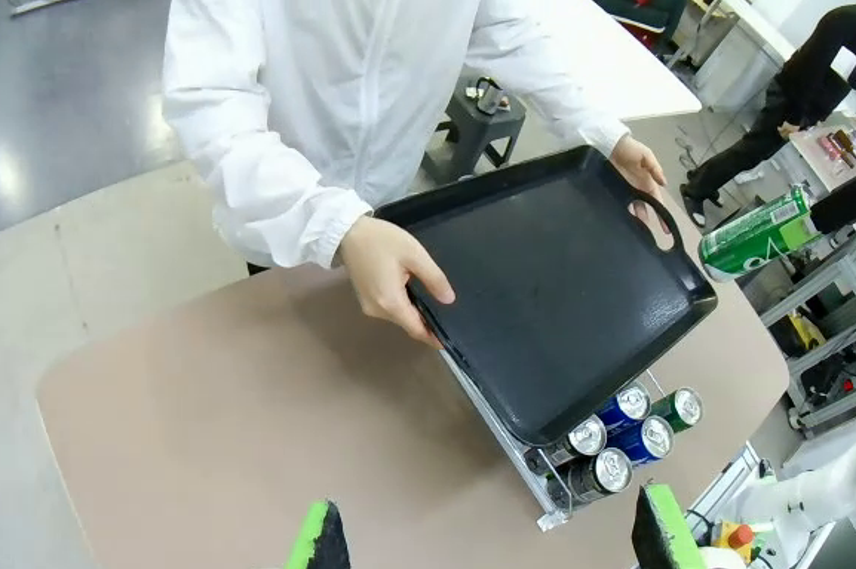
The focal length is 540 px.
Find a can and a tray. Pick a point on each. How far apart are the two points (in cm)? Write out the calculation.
Can: pixel (755, 230), depth ≈ 43.7 cm
Tray: pixel (568, 291), depth ≈ 59.3 cm
Offset in the image plane ≈ 15.9 cm
Depth offset = 59.3 − 43.7 = 15.6 cm
Total distance = √(offset in the image plane² + depth offset²) = √(15.9² + 15.6²) = 22.3 cm
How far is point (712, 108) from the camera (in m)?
3.43
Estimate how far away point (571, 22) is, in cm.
132.8
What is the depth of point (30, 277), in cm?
134.1
